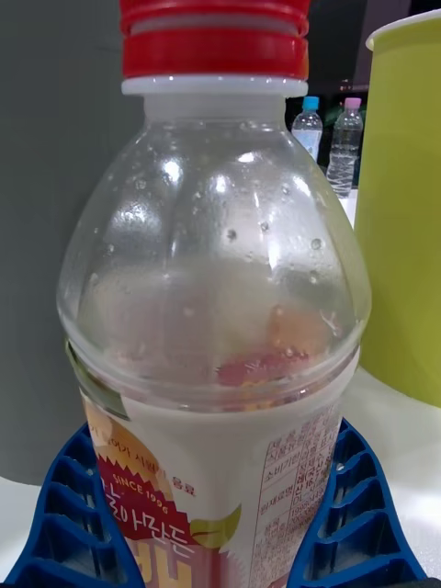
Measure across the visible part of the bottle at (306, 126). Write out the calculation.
Real size ~ 6.1 cm
Edges: (293, 124), (322, 130)
Size in the image = sqrt((322 - 293)**2 + (130 - 124)**2) = 30 px
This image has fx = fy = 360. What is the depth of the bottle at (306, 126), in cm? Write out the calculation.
Distance from the camera = focal length * real size / size in the image = 360 * 6.1 / 30 = 73.2 cm
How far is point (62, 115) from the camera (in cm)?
10.1
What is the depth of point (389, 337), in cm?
25.9
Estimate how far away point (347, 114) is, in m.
0.755
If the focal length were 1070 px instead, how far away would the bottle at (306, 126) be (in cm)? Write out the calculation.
Distance from the camera = focal length * real size / size in the image = 1070 * 6.1 / 30 = 217.6 cm
